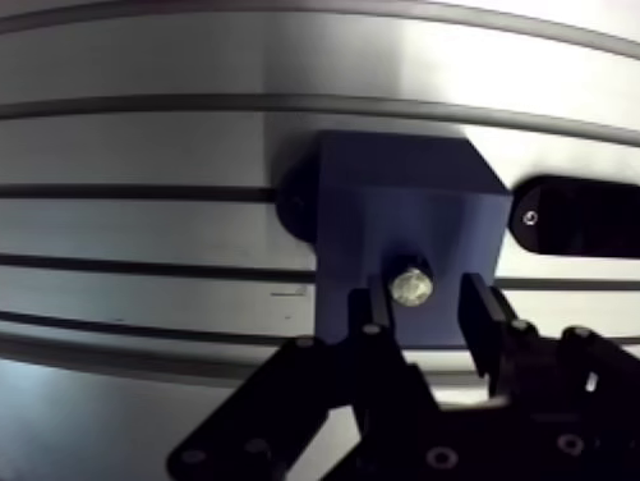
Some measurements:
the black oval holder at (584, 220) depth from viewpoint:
224 millimetres
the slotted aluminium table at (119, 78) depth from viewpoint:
225 millimetres
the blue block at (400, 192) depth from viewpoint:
178 millimetres
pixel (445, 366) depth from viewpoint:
316 millimetres
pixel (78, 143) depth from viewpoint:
242 millimetres
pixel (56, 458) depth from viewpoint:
372 millimetres
